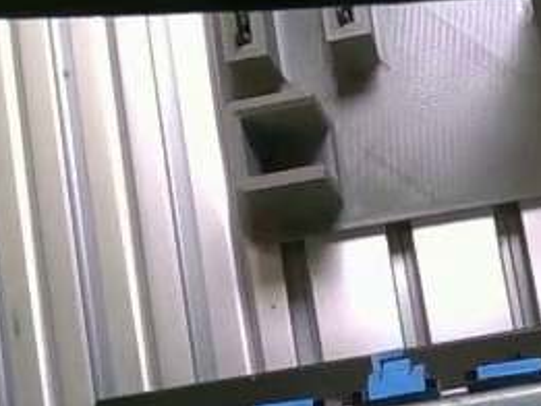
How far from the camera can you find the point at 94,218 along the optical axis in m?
0.322

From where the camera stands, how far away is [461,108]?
294mm

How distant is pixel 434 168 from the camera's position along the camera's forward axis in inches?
11.52

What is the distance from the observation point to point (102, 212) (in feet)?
1.057

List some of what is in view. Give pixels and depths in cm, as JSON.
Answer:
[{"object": "holder", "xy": [521, 102], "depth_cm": 29.0}]

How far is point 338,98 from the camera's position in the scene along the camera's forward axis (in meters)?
0.305

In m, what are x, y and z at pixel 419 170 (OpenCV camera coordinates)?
(0.054, -0.011, 0.294)

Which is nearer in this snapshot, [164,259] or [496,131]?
[496,131]

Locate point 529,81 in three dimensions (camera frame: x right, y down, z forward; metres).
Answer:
(0.092, -0.043, 0.290)

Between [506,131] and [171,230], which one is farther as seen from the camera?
[171,230]

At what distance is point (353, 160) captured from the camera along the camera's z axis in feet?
0.982

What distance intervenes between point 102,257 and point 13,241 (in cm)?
3.7

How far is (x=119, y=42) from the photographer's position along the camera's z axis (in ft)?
1.098

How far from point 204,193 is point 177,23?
0.222 ft

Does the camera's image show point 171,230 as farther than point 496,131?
Yes

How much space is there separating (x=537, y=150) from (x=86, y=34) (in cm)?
18.0

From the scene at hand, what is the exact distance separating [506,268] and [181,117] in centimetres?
13.5

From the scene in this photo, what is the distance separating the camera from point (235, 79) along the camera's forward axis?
0.979 ft
